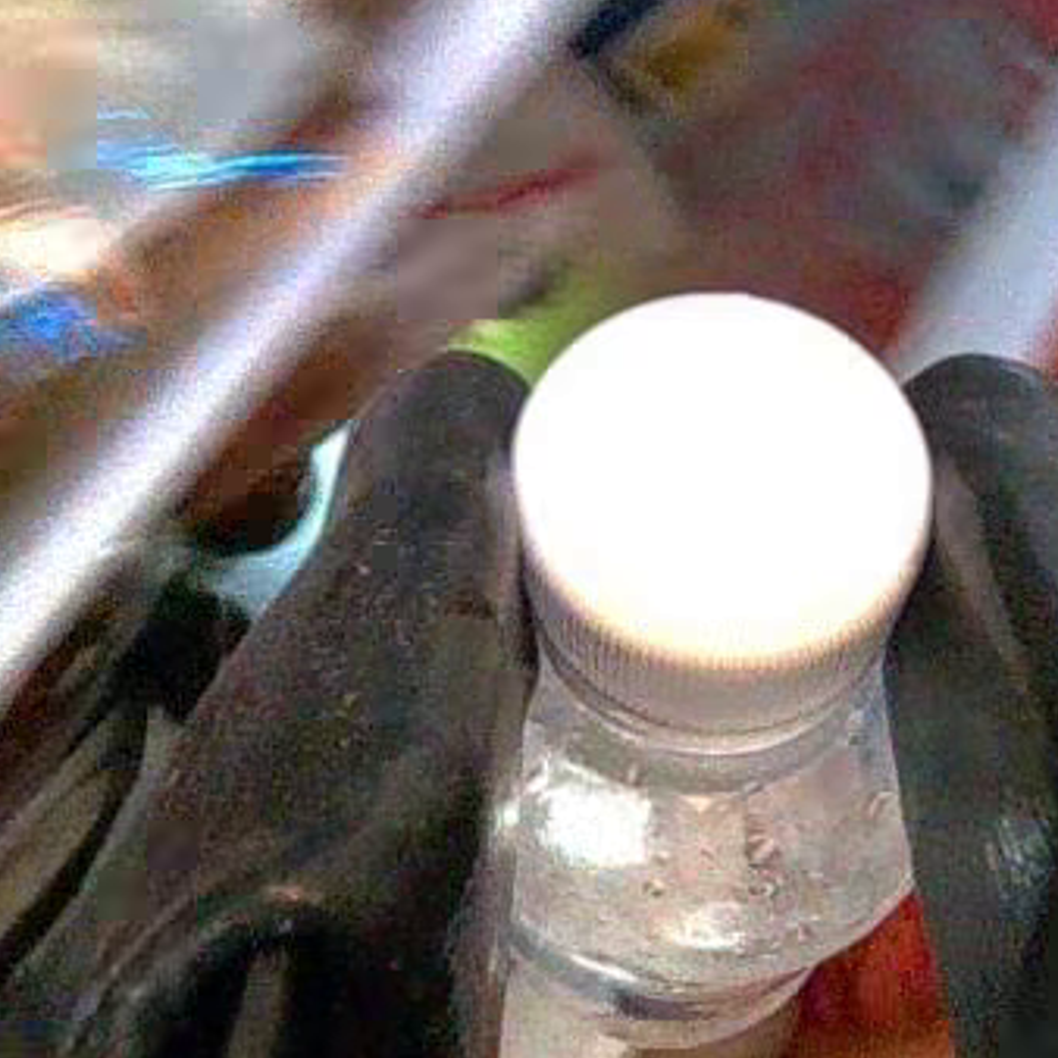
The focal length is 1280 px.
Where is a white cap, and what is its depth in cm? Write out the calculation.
Location: (718, 455)
Edge pixels: (721, 295), (721, 730)
Size in the image = 730 - 295 = 435 px
Actual size ≈ 2.9 cm
Depth = focal length * actual size / size in the image = 1280 * 2.9 / 435 = 8.5 cm
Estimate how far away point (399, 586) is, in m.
0.069
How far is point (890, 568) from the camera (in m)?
0.079
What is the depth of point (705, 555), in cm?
7.8
